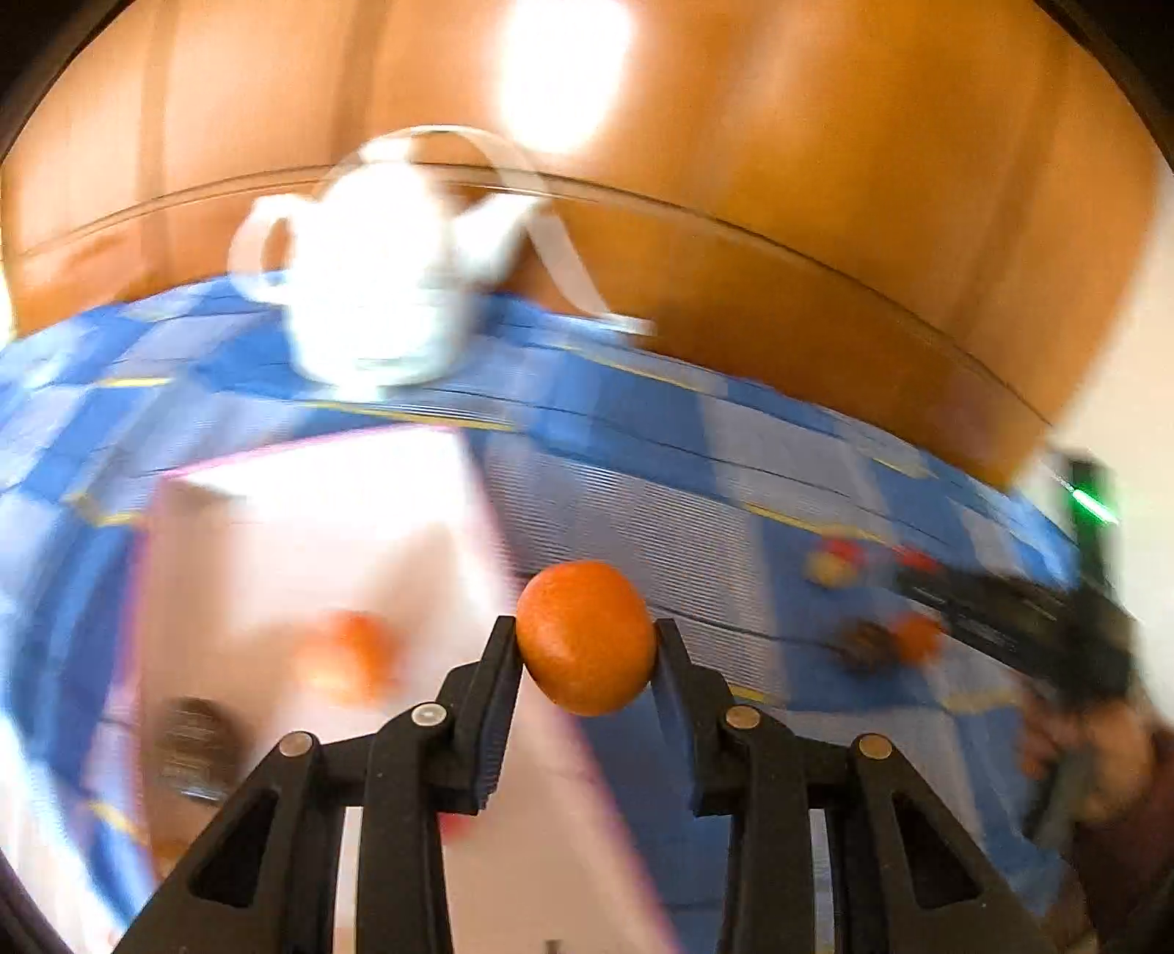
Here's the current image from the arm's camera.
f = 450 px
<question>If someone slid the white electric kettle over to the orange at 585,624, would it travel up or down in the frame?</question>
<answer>down</answer>
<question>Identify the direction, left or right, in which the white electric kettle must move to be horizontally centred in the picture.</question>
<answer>right</answer>
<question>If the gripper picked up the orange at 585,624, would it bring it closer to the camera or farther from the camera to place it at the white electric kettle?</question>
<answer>farther</answer>
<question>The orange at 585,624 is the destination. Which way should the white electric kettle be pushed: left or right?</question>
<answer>right</answer>
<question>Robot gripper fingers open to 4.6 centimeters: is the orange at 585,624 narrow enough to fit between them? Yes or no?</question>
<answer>yes</answer>
